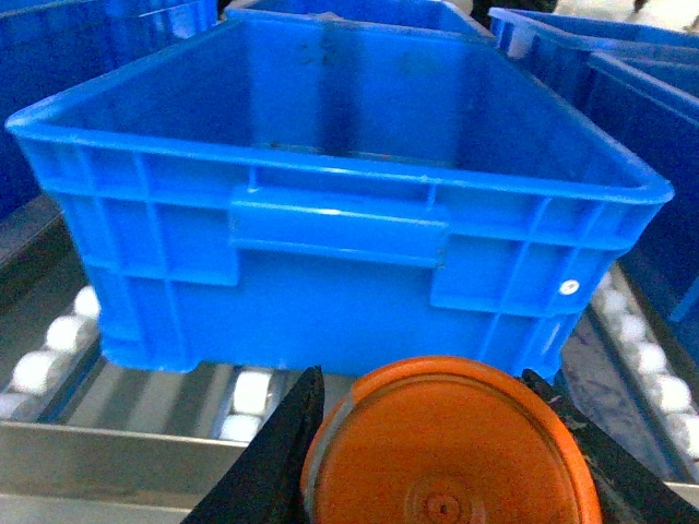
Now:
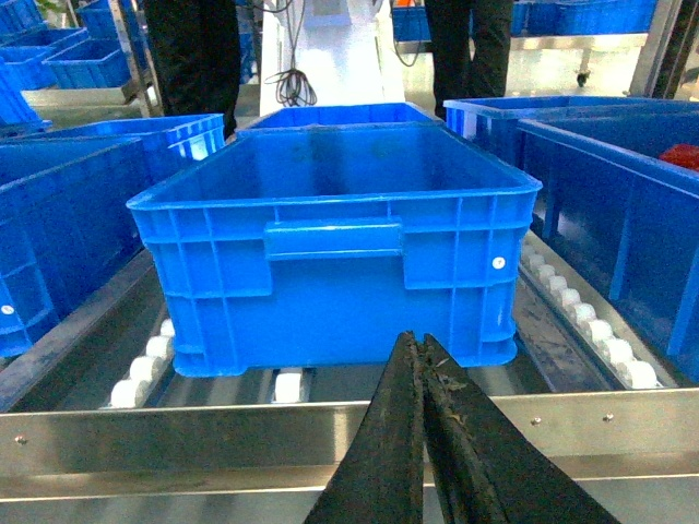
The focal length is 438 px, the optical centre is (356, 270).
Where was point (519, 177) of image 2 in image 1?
[630, 168]
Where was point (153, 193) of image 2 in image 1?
[63, 105]
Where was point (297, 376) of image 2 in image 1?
[265, 378]
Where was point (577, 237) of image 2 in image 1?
hidden
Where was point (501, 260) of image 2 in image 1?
[574, 284]
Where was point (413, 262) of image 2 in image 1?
[450, 273]
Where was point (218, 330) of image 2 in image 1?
[160, 317]
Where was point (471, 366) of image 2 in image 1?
hidden
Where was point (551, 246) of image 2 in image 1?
hidden
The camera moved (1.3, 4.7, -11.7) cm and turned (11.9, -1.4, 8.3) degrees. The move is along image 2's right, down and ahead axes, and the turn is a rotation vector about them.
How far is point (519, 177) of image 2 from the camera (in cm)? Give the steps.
Match in image 1: (630, 168)
Lens distortion: small
With the camera's turn undone = (630, 168) rotated by (-11.9, 1.4, -8.3) degrees = (624, 222)
Disparity in x = 624 - 519 = 105 px
Pixels from centre = 624 - 356 = 268 px
Depth = (focal length * move right - pixels from centre * move ahead) / disparity = (438 * 1.3 - 268 * (-11.7)) / 105 = (569.4 - (-3135.6)) / 105 = 3705 / 105 = 35.3 cm
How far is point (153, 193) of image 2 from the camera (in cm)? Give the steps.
Match in image 1: (63, 105)
Lens distortion: small
With the camera's turn undone = (63, 105) rotated by (-11.9, 1.4, -8.3) degrees = (77, 244)
Disparity in x = 77 - 153 = -76 px
Pixels from centre = 77 - 356 = -279 px
Depth = (focal length * move right - pixels from centre * move ahead) / disparity = (438 * 1.3 - (-279) * (-11.7)) / (-76) = (569.4 - 3264.3) / (-76) = -2694.9 / (-76) = 35.5 cm
